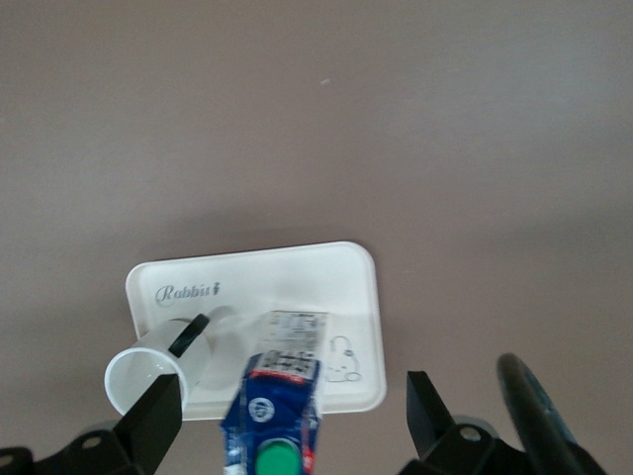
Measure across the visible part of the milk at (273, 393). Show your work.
Real size ~ 6.2 cm
Edge pixels: (238, 391), (315, 396)
Apparent size = sqrt((315 - 238)**2 + (396 - 391)**2) = 77 px
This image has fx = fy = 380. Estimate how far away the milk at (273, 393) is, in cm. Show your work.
Depth = focal length * real size / apparent size = 380 * 6.2 / 77 = 30.6 cm
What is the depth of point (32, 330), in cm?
51.6
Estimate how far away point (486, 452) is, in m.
0.097
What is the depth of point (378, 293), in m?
0.459
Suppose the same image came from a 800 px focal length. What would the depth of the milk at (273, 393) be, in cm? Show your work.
Depth = focal length * real size / apparent size = 800 * 6.2 / 77 = 64.4 cm
